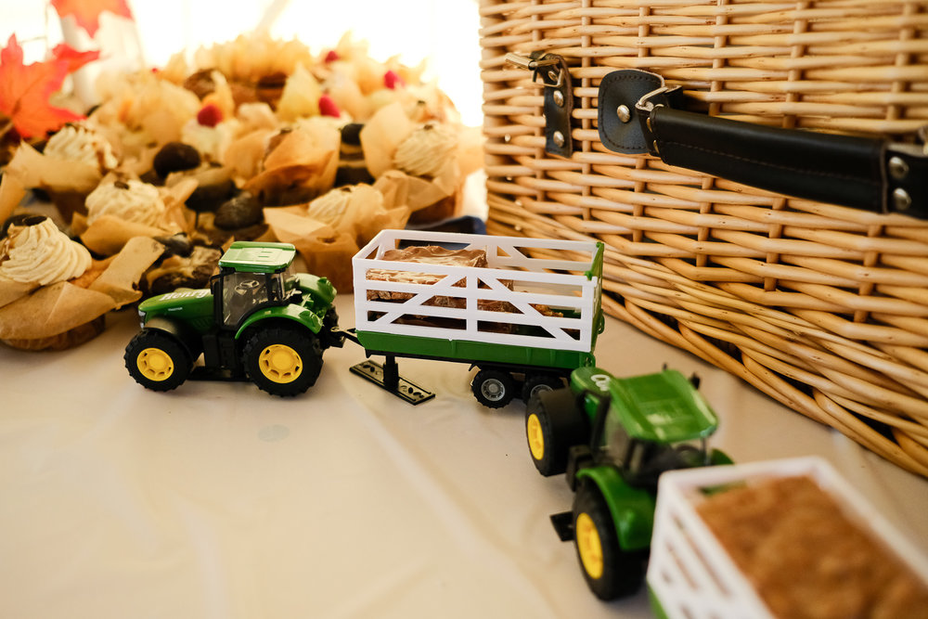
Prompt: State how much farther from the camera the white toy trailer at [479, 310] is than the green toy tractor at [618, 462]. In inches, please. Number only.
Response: 4.1

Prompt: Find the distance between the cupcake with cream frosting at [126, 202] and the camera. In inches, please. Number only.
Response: 28.8

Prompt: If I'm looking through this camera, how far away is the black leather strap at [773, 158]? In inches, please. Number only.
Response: 21.5

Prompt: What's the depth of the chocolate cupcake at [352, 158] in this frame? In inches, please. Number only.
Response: 33.4

